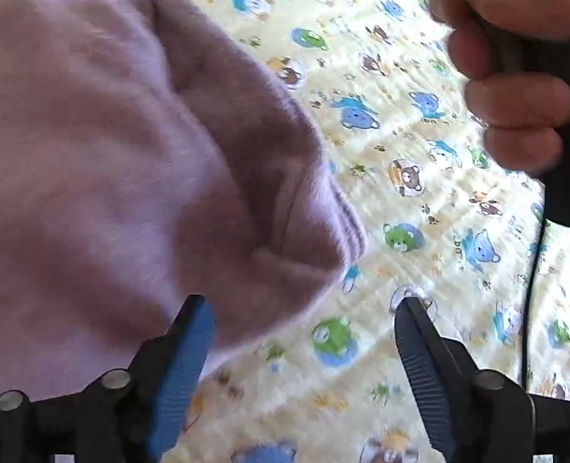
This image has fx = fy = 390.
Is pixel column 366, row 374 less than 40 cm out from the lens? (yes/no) yes
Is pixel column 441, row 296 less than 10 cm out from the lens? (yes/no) no
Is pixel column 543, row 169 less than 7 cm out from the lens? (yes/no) no
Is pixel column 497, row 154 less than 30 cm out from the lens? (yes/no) yes
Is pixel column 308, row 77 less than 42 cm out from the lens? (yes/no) yes
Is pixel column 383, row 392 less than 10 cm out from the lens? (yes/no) no
